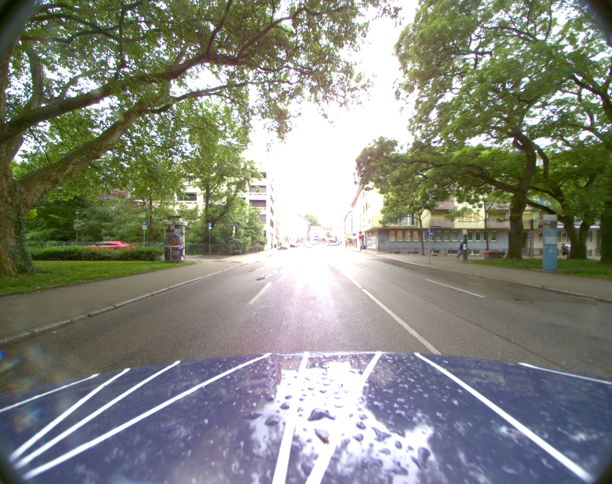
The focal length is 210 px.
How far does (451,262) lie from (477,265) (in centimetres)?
281

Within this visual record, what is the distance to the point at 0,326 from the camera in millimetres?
4248

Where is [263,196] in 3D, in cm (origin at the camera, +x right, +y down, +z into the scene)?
(-941, -1022, 4605)

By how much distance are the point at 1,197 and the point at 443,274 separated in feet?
59.3

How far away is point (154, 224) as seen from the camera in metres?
25.9

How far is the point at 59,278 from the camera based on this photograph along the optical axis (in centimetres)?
786

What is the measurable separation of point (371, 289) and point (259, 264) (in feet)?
37.4

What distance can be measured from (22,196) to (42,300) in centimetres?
421

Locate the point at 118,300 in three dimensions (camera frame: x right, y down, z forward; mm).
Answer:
(-5513, 1620, 6269)

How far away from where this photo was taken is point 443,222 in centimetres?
3309

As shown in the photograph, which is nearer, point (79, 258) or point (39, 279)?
point (39, 279)

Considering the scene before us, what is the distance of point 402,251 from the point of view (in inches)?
1365

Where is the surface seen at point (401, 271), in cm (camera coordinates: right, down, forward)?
(543, 158, 1241)

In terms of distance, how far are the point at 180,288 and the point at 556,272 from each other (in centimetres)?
1727

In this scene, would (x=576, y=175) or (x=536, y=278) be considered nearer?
(x=536, y=278)

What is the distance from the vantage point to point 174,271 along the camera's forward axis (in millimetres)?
11890

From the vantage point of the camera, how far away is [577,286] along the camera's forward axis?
7.97 m

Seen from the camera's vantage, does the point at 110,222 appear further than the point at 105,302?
Yes

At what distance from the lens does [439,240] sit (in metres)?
35.0

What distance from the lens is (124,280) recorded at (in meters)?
8.94

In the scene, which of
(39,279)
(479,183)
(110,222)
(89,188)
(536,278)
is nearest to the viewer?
(39,279)

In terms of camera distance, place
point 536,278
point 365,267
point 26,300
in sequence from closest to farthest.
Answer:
point 26,300 < point 536,278 < point 365,267

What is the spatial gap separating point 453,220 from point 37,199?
117ft
